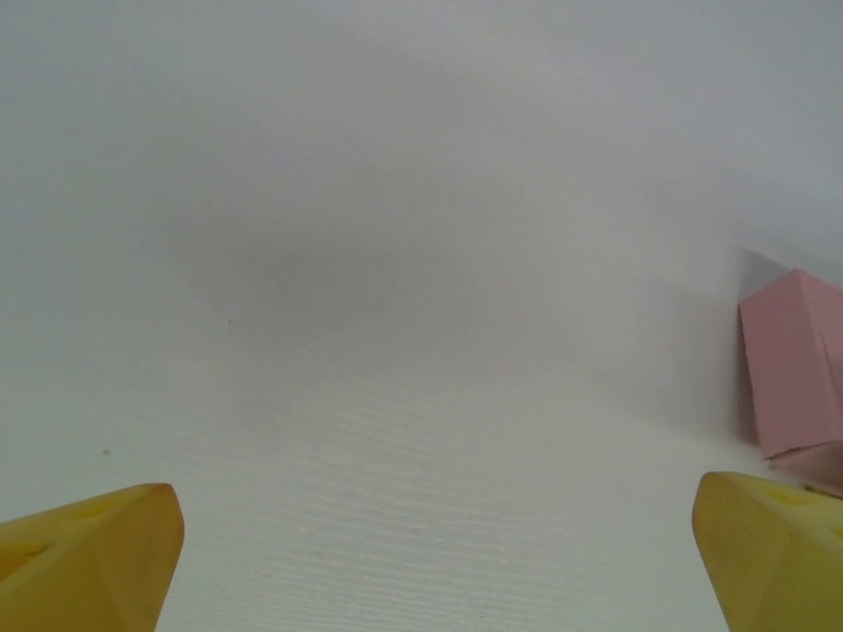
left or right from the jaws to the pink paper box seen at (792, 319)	right
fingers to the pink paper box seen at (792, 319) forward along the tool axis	195 millimeters
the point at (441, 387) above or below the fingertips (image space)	above
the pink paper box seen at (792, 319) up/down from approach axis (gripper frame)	58 millimeters down
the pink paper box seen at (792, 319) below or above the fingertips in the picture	above
